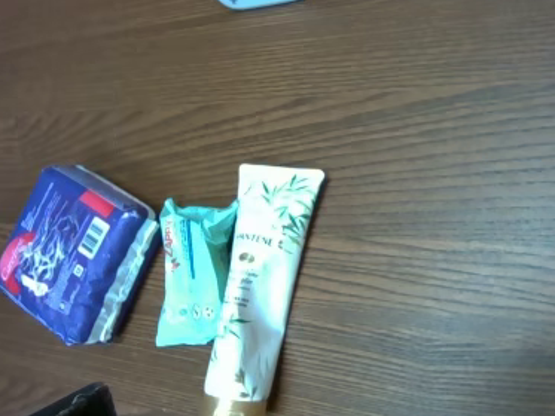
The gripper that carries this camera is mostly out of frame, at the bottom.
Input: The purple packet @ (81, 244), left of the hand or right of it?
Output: left
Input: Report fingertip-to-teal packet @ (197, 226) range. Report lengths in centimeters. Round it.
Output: 33 centimeters
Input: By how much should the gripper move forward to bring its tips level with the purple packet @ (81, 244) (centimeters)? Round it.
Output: 29 centimeters
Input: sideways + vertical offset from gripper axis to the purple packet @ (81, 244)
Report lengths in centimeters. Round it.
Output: 23 centimeters to the left, 11 centimeters down
